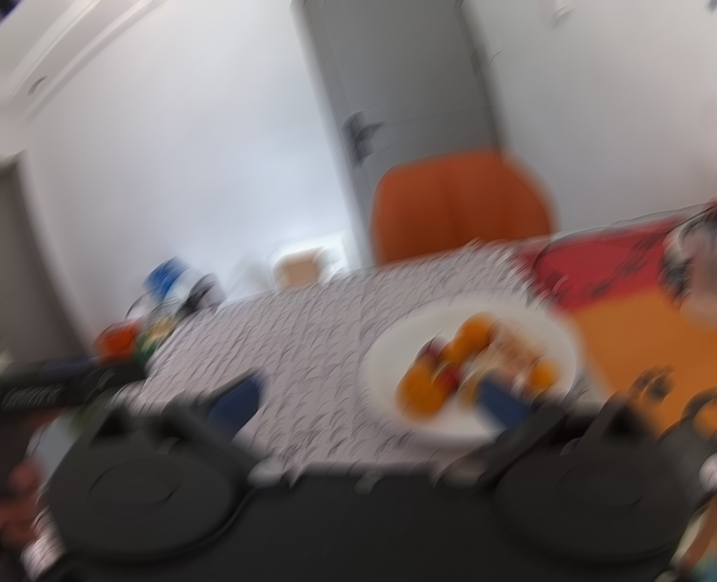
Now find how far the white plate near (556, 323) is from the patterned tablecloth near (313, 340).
About 30.6 centimetres.

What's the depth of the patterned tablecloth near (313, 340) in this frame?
About 45.1 centimetres.

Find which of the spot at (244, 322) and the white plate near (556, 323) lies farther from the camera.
The spot at (244, 322).

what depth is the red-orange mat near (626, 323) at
About 30.9 centimetres.

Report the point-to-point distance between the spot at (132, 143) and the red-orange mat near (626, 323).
About 241.6 centimetres.

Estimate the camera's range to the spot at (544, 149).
About 115.2 centimetres.

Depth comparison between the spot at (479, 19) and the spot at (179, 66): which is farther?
The spot at (179, 66).

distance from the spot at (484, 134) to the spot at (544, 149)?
About 48.9 centimetres.

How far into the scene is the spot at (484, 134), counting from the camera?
About 155.8 centimetres.

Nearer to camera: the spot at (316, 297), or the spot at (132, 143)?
The spot at (316, 297).

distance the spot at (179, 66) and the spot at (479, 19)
About 168.1 centimetres.

